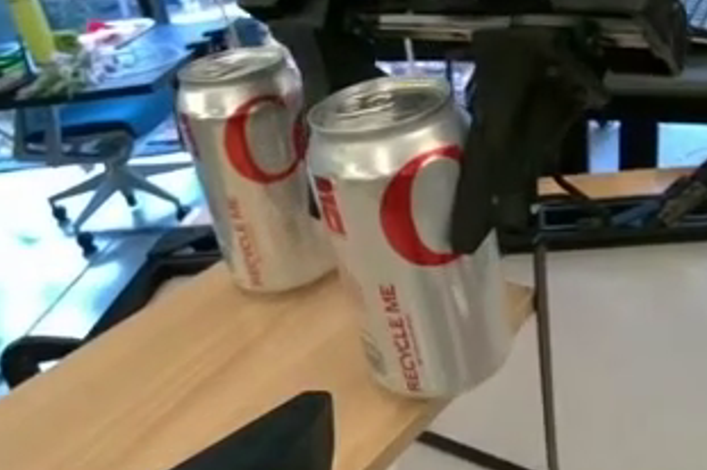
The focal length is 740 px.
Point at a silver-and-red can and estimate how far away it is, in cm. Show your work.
Location: (242, 126)
Endpoints: (230, 50), (275, 291)
Apparent size = √((275 − 230)² + (291 − 50)²) = 245 px
Actual size ≈ 12.5 cm
Depth = focal length × actual size / apparent size = 740 × 12.5 / 245 = 37.8 cm
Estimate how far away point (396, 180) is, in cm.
25.2
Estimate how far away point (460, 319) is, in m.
0.29
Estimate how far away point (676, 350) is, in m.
0.57
